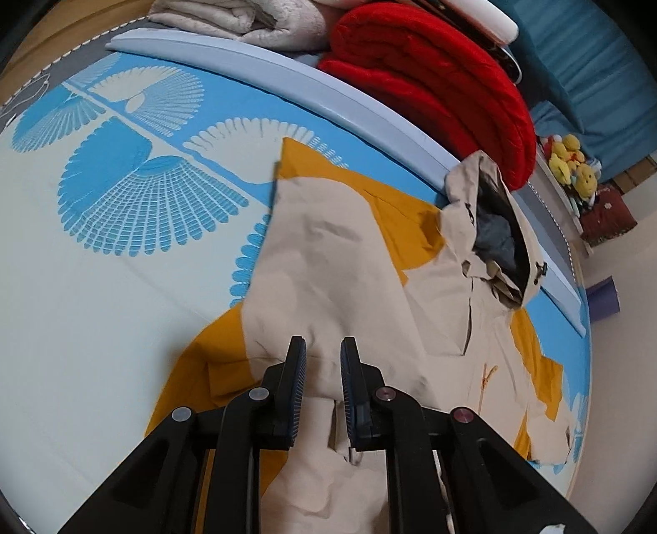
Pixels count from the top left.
In terms of distance from the camera, by what margin does the spot at (485, 177) exceed the spot at (512, 440)?
A) 6 inches B) 10 inches

A

Distance between the red blanket located at (431, 79) and the spot at (228, 96) please
A) 55 inches B) 15 inches C) 107 inches D) 29 inches

B

Nearer to camera: the red blanket located at (431, 79), or the spot at (198, 419)?
A) the red blanket located at (431, 79) B) the spot at (198, 419)

B

farther from camera: the spot at (228, 96) or the spot at (362, 78)?
A) the spot at (228, 96) B) the spot at (362, 78)

B

distance camera the spot at (399, 197)
A) 7 inches B) 3 inches C) 14 inches

C

